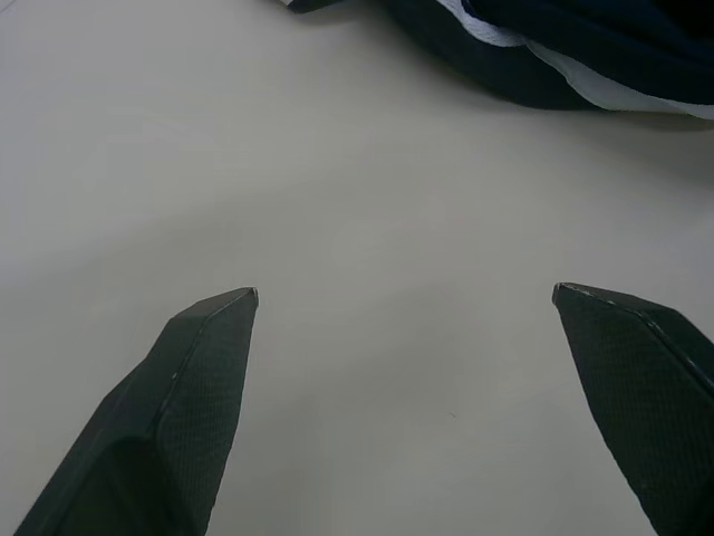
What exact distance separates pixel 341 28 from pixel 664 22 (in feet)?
0.43

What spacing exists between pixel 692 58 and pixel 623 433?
0.15 metres

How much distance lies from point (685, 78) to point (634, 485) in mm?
152

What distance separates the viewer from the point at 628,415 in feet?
0.24

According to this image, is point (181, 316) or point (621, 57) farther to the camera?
point (621, 57)

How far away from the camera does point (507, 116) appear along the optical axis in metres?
0.19

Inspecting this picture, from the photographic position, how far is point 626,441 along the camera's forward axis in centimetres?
7.5

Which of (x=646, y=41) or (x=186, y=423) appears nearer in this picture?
(x=186, y=423)

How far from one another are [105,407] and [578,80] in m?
0.19

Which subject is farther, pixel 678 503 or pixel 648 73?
pixel 648 73

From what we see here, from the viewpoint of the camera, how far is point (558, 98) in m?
0.18

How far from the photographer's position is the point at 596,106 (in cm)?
18.1

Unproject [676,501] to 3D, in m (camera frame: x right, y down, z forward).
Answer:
(0.047, 0.034, 0.064)

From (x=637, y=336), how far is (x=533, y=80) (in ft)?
0.48

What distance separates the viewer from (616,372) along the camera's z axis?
0.08 metres

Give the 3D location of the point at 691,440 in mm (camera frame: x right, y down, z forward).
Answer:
(47, 24, 61)

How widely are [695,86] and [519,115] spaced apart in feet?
0.20

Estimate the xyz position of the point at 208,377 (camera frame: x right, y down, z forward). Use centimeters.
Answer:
(-2.4, 1.8, 7.2)

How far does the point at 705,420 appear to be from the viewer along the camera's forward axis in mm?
59

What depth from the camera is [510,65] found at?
0.601ft

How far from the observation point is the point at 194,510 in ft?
0.21
